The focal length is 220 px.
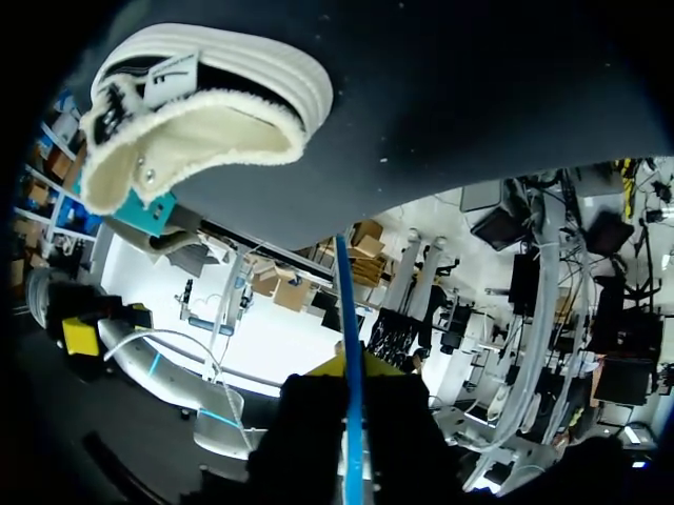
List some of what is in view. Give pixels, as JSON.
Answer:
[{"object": "shoe", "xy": [191, 117]}, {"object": "insole", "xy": [347, 305]}]

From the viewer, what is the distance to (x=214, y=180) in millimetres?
319

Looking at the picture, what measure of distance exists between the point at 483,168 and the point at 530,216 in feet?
2.950

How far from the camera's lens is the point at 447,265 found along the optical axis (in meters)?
2.233

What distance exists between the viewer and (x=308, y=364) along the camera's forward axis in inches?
128.17

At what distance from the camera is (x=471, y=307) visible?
3479mm

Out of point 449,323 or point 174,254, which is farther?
point 449,323

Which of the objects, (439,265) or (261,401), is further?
(261,401)

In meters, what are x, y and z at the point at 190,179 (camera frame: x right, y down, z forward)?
(-0.336, -0.186, 0.344)

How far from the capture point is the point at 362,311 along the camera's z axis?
10.851 feet

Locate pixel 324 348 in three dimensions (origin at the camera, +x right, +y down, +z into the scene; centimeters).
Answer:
(-41.7, 129.6, 338.3)

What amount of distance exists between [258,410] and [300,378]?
393.2cm

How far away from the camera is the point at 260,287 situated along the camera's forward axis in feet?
5.634

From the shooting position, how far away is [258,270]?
151.5 cm

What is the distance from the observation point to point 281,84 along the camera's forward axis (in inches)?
3.12

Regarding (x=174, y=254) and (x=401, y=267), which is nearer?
(x=401, y=267)

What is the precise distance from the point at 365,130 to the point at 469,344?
4572 millimetres

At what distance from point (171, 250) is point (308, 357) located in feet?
8.340
